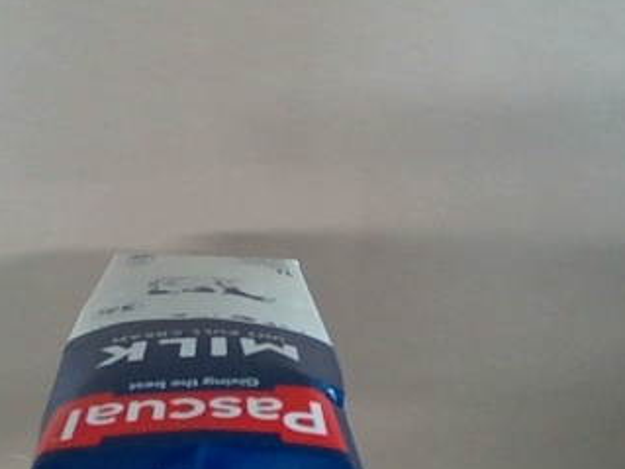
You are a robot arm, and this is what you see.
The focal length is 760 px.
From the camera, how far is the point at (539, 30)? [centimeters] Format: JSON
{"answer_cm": 38.5}

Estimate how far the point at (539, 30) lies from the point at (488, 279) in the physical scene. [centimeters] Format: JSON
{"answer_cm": 12.4}

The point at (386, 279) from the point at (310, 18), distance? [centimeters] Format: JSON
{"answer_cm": 13.3}

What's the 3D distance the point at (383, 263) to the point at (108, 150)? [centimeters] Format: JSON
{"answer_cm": 14.7}

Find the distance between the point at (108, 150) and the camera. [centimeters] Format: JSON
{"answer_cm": 35.9}

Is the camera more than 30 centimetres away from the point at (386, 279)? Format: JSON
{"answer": true}

